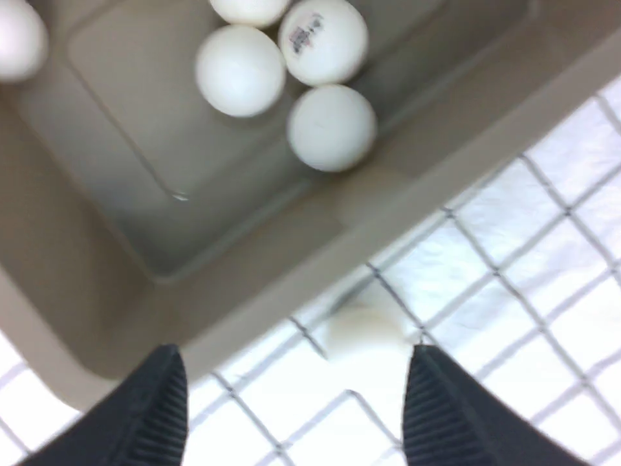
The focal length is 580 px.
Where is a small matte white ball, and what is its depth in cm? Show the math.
Pixel: (332, 120)
Endpoints: (300, 159), (362, 96)
Span in pixels = √((362 - 300)² + (159 - 96)²) = 88 px
Actual span ≈ 4.0 cm
Distance = focal length × actual span / span in pixels = 580 × 4.0 / 88 = 26.4 cm
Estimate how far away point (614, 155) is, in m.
0.302
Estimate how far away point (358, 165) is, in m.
0.286
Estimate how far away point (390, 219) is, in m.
0.210
